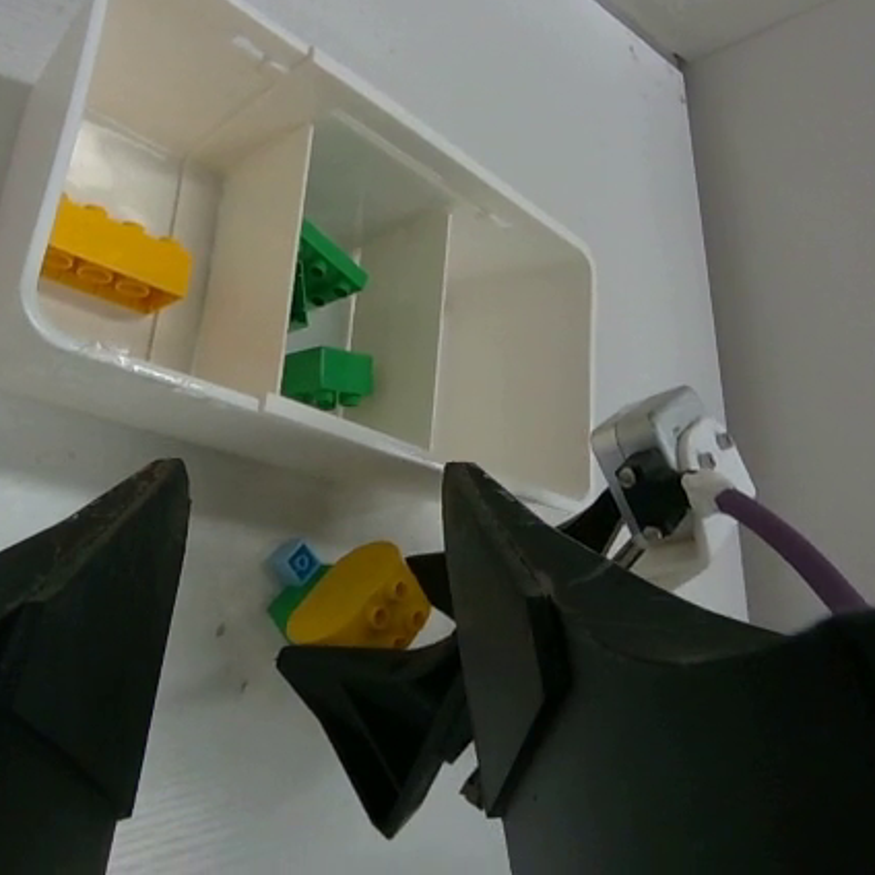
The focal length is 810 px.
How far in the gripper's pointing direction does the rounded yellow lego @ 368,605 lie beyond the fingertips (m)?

0.056

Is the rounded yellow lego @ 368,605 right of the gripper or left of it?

right

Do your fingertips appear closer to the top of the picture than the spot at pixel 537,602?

yes

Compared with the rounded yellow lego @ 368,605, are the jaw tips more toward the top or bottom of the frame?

top

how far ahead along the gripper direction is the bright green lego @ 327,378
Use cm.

14.7

